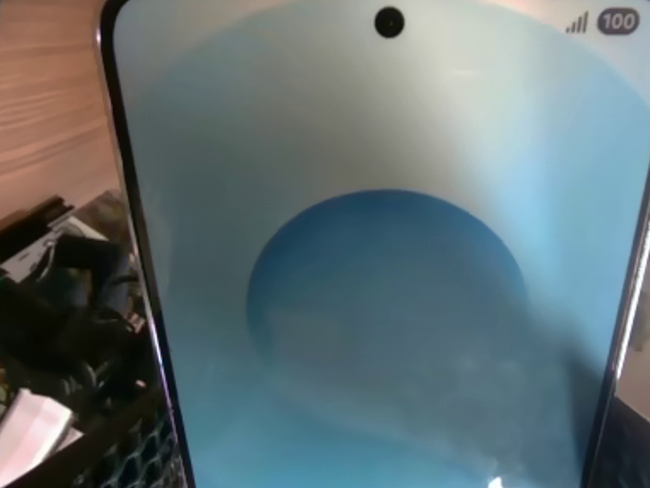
[request] Given the spot at pixel (x=575, y=9) and the spot at pixel (x=215, y=285), return the one closer to the camera. Use a full sentence.
[reply] Depth-wise, of the spot at pixel (x=575, y=9) and the spot at pixel (x=215, y=285), the nearer is the spot at pixel (x=575, y=9).
[request] What's the camera's distance to the spot at pixel (x=429, y=133), in centimeters? Use a full sentence.
[reply] From the viewpoint of this photo, the spot at pixel (x=429, y=133) is 6.8 cm away.
[request] Is the spot at pixel (x=285, y=246) less than 14 cm away from where the picture was taken? (yes/no)
[reply] Yes
[request] How far does the camera sit from the spot at pixel (x=394, y=174), in centimeters? Use a full sentence.
[reply] The estimated depth of the spot at pixel (x=394, y=174) from the camera is 7.1 cm.
[request] What's the range from the camera to the spot at pixel (x=125, y=16), in centimeters? Use a full sentence.
[reply] Along the camera's viewing axis, the spot at pixel (x=125, y=16) is 6.7 cm out.
[request] How far is the spot at pixel (x=485, y=386) from me, looking through this camera, in centimeters? Use a full sentence.
[reply] Seen from the camera, the spot at pixel (x=485, y=386) lies at a depth of 8.3 cm.
